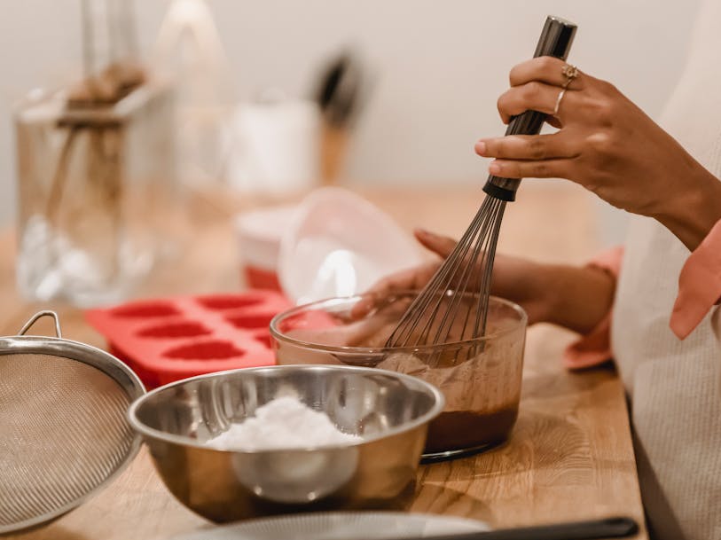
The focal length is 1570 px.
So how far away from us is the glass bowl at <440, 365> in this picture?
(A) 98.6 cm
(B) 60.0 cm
A
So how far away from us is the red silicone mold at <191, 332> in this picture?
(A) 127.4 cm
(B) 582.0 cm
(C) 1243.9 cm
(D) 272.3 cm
A
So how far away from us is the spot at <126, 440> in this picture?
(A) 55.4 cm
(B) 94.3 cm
B
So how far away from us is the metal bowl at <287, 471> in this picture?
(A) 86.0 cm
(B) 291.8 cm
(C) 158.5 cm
A
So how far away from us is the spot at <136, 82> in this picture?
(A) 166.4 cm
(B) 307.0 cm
A
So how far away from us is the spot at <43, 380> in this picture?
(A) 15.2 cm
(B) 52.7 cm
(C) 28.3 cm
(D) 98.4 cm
D
